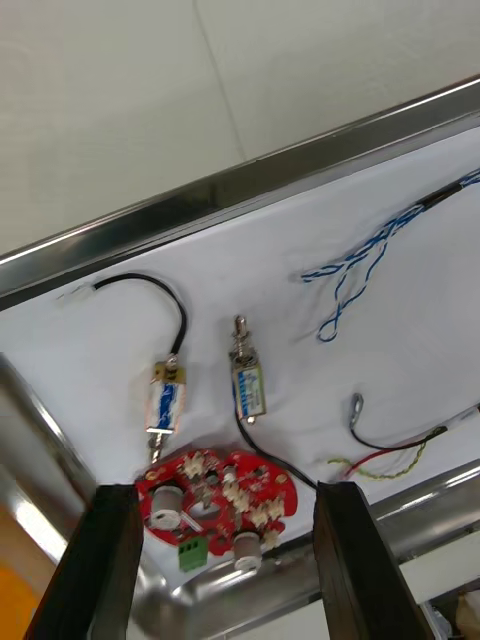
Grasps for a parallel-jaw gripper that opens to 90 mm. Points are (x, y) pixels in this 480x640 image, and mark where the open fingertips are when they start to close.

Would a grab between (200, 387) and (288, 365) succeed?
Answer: Yes

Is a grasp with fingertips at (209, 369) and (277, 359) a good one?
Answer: Yes

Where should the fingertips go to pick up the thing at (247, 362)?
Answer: [[210, 382], [278, 371]]

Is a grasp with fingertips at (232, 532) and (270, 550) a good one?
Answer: Yes

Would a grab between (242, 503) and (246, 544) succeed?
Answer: No

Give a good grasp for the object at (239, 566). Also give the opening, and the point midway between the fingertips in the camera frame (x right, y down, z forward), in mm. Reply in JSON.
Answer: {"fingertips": [[213, 568], [289, 512]], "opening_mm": 60, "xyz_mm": [12, 137, 231]}

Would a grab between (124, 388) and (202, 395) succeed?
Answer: Yes

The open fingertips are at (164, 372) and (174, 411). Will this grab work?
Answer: No

